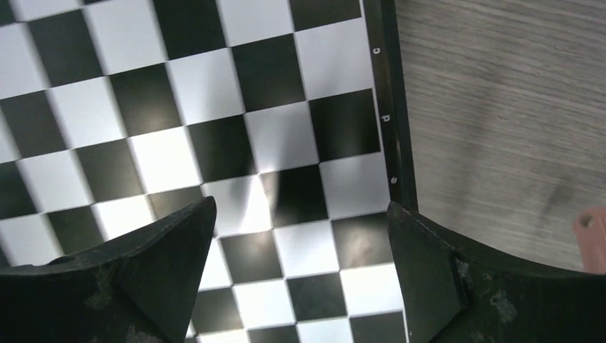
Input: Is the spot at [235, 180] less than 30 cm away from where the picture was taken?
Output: yes
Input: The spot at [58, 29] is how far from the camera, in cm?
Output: 15.2 cm
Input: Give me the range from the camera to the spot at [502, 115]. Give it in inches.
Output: 6.5 in
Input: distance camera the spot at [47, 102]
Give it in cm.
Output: 16.2 cm
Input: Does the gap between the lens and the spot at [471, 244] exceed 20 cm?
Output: no
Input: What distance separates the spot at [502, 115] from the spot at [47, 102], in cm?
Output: 24.3 cm
